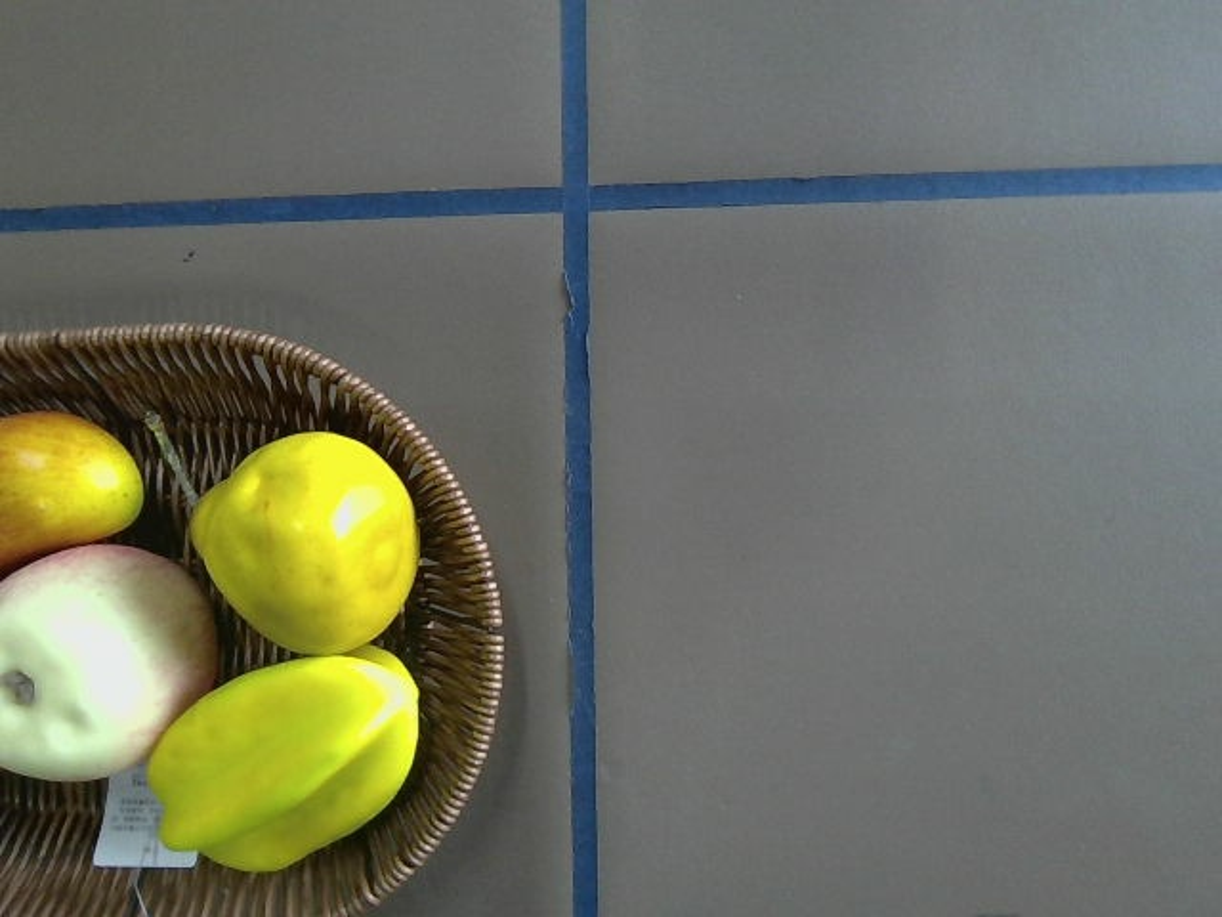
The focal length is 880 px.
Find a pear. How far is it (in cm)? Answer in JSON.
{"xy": [308, 541], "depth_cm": 27.6}
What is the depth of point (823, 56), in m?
0.338
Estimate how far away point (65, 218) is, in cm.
36.2
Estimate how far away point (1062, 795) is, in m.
0.344
